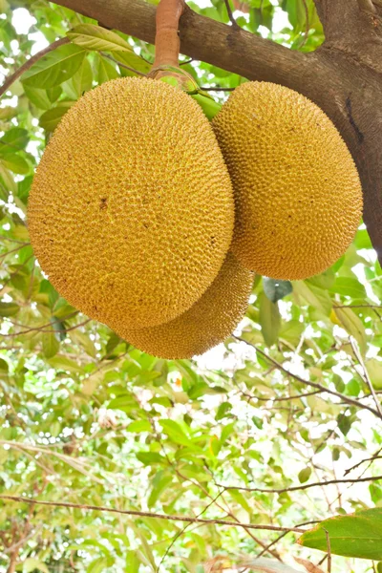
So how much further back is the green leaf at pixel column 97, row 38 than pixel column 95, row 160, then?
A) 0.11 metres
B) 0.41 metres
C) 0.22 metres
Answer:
C)
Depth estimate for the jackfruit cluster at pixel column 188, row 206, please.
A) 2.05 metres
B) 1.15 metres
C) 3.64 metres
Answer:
B)
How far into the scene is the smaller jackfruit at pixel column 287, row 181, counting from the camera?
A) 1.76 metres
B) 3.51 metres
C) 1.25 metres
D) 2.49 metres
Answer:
C)
